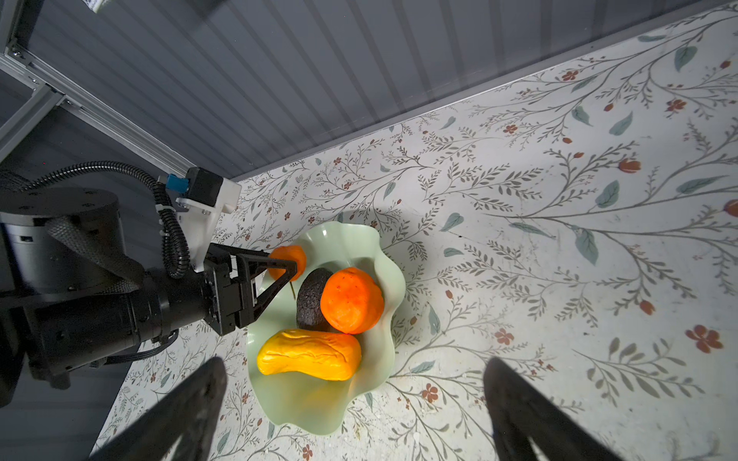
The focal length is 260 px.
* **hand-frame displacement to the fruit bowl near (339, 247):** 20 millimetres to the left, 104 millimetres down, 251 millimetres forward
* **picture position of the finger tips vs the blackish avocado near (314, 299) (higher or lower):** lower
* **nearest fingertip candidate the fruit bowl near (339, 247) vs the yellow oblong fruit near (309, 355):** the yellow oblong fruit
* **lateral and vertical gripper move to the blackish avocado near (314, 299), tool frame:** 50 millimetres to the left, 143 millimetres down
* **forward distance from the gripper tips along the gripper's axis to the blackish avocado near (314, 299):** 196 millimetres
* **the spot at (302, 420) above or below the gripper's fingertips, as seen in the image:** below
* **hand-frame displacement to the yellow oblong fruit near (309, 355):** 48 millimetres to the left, 162 millimetres down, 134 millimetres forward
